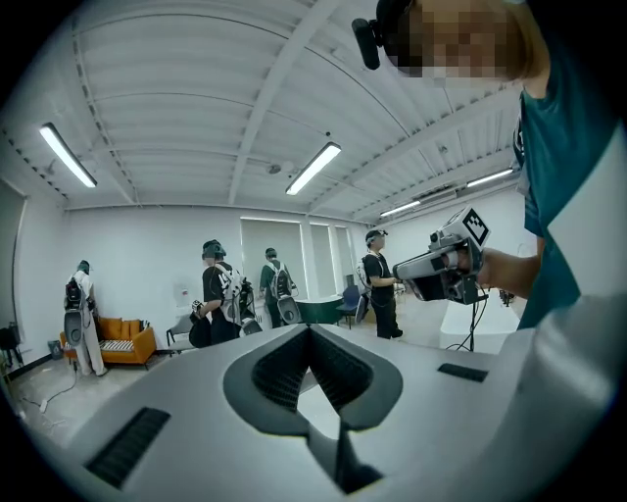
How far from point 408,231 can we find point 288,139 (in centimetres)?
455.4

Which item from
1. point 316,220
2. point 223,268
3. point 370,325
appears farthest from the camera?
point 316,220

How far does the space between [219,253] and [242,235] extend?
1.88 metres

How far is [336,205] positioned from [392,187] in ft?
5.06

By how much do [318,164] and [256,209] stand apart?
2133 millimetres

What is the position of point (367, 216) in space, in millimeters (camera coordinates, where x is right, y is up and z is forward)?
(1819, 1183, 4741)

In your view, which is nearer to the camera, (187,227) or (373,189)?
(187,227)

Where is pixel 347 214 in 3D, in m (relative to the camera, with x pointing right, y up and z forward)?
(1.085, 1.203, 4.646)

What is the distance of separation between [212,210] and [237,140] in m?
1.77

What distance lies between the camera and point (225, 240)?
9.268 feet

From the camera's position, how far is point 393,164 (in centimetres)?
233.5

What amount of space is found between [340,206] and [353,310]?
2810 millimetres

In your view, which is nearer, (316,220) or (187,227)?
(187,227)

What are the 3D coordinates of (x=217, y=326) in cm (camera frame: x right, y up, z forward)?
(-87.1, -68.3, 110.8)

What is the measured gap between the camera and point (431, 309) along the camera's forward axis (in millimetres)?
2856

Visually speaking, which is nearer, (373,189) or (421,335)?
(421,335)

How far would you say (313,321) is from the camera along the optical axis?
3.05 m

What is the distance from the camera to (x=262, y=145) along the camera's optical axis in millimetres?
1674

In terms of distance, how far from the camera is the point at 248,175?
2.23 metres

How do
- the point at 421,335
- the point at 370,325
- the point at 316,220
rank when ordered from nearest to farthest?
1. the point at 421,335
2. the point at 370,325
3. the point at 316,220

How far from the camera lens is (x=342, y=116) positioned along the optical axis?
53.74 inches

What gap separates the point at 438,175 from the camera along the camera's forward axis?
2.61m

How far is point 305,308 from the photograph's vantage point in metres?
3.17
